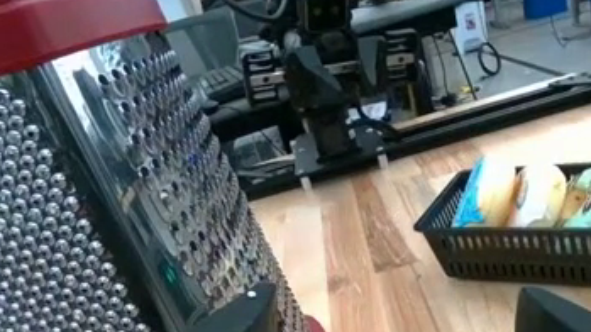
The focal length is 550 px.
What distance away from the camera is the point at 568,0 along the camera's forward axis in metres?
5.836

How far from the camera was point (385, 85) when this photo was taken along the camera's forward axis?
1.861 ft

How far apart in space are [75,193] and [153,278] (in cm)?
3.4

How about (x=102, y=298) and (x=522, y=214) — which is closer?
(x=102, y=298)

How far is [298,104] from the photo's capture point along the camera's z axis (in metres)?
0.566

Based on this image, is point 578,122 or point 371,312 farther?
point 578,122

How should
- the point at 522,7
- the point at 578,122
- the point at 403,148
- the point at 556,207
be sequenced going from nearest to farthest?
the point at 556,207 < the point at 578,122 < the point at 403,148 < the point at 522,7

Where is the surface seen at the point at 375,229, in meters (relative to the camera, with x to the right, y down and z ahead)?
(0.083, 0.066, 0.563)

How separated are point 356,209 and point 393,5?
946mm

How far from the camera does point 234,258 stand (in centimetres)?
23.1

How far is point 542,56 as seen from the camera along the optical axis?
476.1cm

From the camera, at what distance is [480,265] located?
0.399 m

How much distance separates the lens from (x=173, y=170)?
0.674 ft

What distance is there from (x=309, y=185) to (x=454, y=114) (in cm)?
24.3

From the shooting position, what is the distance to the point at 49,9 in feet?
0.522

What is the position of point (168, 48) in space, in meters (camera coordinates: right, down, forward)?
(-0.054, -0.050, 0.250)

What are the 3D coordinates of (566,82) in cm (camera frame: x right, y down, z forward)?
(38.8, -12.0, 77.1)

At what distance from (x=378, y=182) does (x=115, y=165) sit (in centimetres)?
54.1

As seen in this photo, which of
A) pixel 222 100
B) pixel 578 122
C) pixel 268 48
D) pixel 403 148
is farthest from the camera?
pixel 222 100

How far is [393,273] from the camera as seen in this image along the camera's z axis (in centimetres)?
46.9

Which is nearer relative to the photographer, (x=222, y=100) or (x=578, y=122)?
(x=578, y=122)

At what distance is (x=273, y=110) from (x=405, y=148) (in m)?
0.436

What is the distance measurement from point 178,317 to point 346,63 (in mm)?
438
